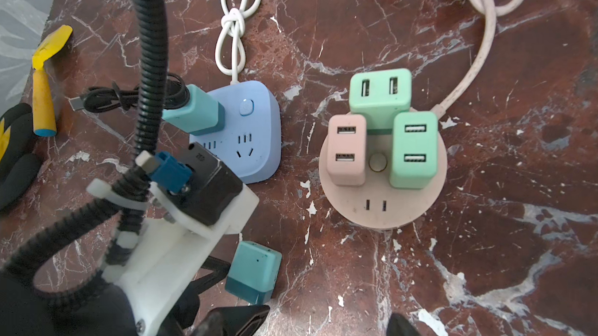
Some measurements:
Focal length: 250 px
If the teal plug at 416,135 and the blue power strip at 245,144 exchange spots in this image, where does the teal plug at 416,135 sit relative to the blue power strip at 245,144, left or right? left
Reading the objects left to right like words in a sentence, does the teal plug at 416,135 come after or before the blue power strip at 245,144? after
